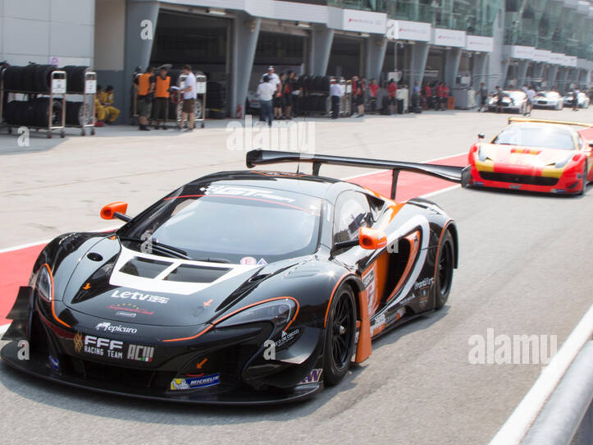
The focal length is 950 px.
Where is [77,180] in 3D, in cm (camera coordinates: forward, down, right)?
(1558, -70, -363)

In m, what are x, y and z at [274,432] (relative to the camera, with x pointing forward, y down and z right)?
(5.02, 1.10, -0.12)

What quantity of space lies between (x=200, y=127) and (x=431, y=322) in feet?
75.3

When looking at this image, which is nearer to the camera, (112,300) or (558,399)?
(558,399)

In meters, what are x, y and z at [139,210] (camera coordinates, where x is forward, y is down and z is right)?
(12.89, -0.16, -2.14)

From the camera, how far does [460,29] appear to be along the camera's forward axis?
6335cm

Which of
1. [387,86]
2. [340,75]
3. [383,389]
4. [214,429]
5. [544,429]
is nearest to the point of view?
[544,429]

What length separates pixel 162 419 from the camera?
5.11m

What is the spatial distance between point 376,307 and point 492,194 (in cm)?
1005

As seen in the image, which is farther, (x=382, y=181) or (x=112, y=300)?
(x=382, y=181)

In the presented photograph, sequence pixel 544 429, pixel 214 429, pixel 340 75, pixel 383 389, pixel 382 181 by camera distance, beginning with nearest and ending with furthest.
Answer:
1. pixel 544 429
2. pixel 214 429
3. pixel 383 389
4. pixel 382 181
5. pixel 340 75

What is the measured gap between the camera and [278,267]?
5844 mm

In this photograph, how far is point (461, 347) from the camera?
6.96 m

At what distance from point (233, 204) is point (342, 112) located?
36.9 meters

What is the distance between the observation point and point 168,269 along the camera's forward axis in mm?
5807

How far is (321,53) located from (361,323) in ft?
127

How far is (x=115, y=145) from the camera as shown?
22.2m

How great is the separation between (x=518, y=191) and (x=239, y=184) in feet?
35.4

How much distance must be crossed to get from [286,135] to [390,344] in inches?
852

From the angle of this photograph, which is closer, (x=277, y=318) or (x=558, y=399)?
(x=558, y=399)

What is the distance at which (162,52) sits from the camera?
45.4m

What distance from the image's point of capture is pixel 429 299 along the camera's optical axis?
7.78 metres

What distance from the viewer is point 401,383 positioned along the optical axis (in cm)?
604
